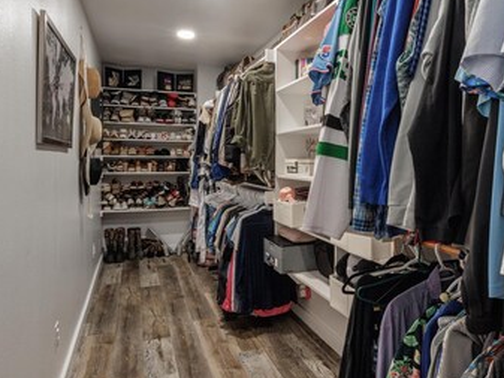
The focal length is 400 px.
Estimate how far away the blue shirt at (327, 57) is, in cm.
134.3
